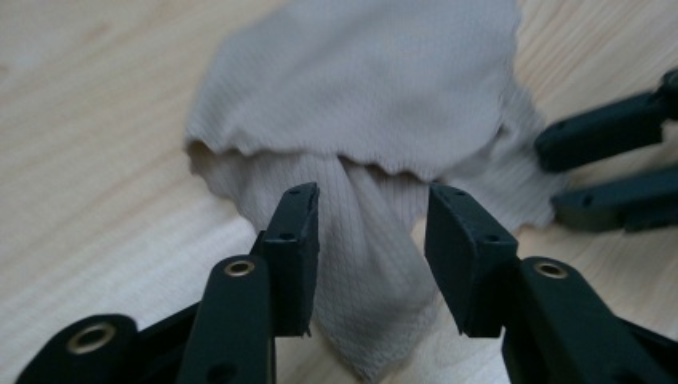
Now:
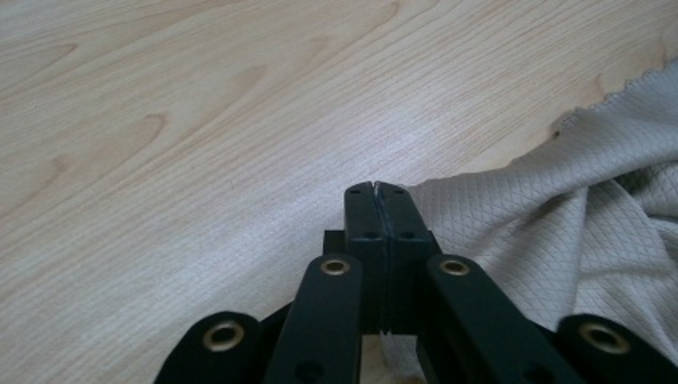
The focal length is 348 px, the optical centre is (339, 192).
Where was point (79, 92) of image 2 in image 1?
out of view
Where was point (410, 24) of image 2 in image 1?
out of view
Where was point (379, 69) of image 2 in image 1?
[215, 21]
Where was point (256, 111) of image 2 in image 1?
[97, 59]
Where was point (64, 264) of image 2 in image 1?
out of view
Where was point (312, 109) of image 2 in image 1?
[149, 55]
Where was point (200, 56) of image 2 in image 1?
[50, 19]
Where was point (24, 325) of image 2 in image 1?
out of view
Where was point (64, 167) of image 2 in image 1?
out of view
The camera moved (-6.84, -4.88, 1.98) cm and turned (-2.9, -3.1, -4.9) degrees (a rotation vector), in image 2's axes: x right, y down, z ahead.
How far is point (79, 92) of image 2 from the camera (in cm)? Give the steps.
In image 1: out of view, so can't triangulate
Depth ≈ 15.5 cm
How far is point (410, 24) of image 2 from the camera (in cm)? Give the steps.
In image 1: out of view, so can't triangulate
Depth ≈ 18.1 cm
